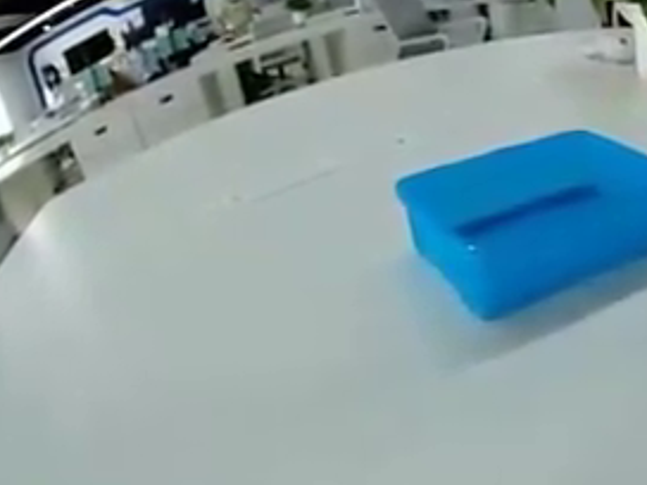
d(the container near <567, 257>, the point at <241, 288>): 9.7 inches
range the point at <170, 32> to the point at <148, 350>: 204.5 inches
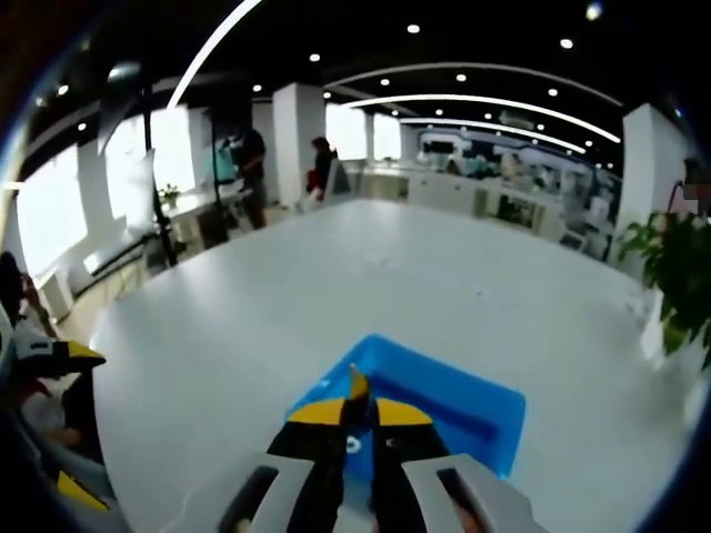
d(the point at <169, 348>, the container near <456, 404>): 15.3 inches
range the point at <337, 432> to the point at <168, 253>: 34.2 inches
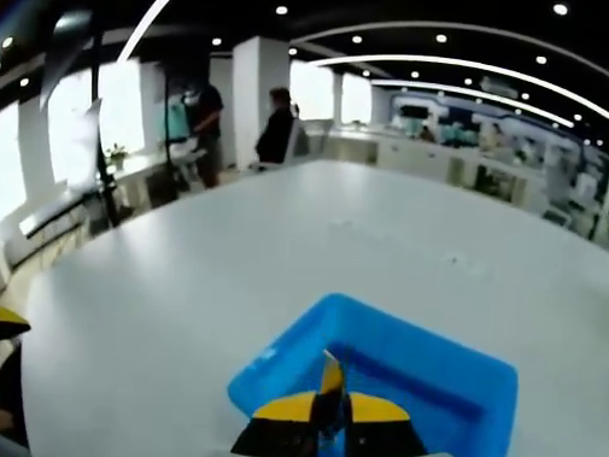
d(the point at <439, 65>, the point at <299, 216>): 203.7 inches
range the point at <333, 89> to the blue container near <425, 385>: 228.1 inches
